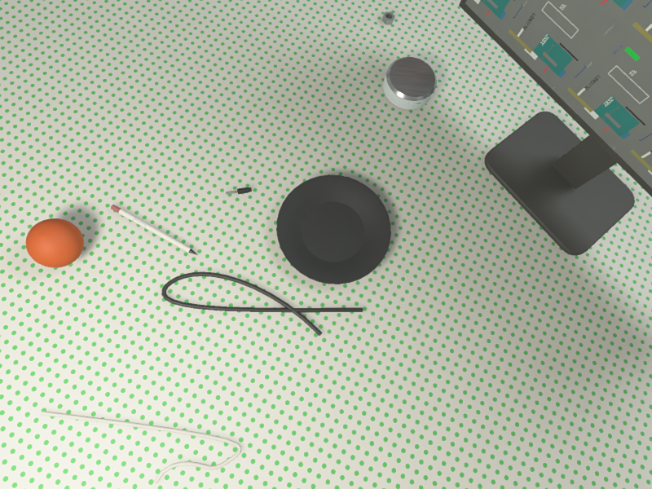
I need the actual distance from the ball near (55, 243) to the pen near (152, 229), not the on-screen one.
a) 4.6 cm
b) 7.5 cm
c) 12.2 cm

c

Looking at this photo, what's the depth of the ball near (55, 243)?
a) 55.7 cm
b) 32.1 cm

a

please estimate depth for the pen near (152, 229)
a) 32.0 cm
b) 8.2 cm
c) 16.2 cm
d) 63.0 cm

d

Distance between the monitor near (596, 91) and the can near (409, 83) please
a) 17.0 cm
b) 41.6 cm
c) 26.6 cm
d) 64.9 cm

c

Has the can near (409, 83) got more than 100 cm of space between it and the camera?
a) Yes
b) No

b

Which has the lower depth value, the spot at (531, 133) or the monitor near (596, 91)?
a) the monitor near (596, 91)
b) the spot at (531, 133)

a

In this picture, how far from the camera is the spot at (354, 41)?
a) 76.7 cm
b) 37.6 cm
c) 18.5 cm

a

